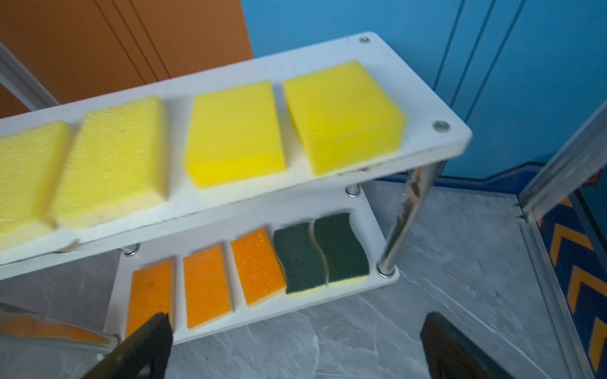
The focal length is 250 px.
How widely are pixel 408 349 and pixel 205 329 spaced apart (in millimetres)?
334

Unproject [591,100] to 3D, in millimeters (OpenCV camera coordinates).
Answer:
(459, -133, 401)

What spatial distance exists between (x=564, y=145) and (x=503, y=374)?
602 mm

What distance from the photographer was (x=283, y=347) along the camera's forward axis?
1.429 ft

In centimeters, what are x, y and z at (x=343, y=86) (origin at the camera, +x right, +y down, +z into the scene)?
(3.2, -7.6, 19.7)

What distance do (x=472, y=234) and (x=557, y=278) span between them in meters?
0.166

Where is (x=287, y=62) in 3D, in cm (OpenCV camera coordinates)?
(-1.9, -13.9, 29.0)

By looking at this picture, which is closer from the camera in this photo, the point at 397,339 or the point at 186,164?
the point at 186,164

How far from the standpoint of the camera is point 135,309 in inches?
16.14

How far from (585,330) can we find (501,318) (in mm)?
141

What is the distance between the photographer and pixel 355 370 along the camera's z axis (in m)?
0.408

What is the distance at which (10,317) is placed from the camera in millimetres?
270

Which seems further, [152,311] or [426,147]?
[152,311]

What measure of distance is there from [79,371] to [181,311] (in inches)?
8.94

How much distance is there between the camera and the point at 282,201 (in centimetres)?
19.0

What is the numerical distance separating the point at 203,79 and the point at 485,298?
0.555 metres

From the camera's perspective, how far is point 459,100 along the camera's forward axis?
0.441 meters

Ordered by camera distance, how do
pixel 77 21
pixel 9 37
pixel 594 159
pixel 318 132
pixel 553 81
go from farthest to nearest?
pixel 9 37
pixel 77 21
pixel 594 159
pixel 553 81
pixel 318 132

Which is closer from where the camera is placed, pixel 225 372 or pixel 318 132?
pixel 318 132

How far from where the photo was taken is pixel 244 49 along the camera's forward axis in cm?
44.4

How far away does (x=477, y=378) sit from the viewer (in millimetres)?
68

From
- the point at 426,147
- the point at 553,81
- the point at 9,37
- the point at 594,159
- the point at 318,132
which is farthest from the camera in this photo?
the point at 9,37

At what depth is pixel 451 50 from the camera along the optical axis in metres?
0.382
